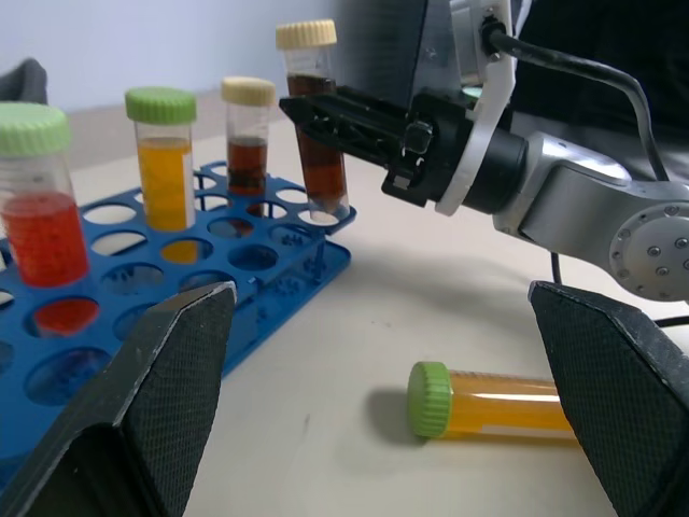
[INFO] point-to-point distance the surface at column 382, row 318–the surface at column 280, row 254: 80 mm
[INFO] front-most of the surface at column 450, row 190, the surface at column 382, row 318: the surface at column 450, row 190
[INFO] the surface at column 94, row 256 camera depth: 218 mm
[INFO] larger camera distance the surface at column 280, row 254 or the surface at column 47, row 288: the surface at column 280, row 254
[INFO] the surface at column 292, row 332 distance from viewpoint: 255 mm
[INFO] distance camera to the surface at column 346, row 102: 230 mm
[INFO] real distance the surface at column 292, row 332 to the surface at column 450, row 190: 122 mm
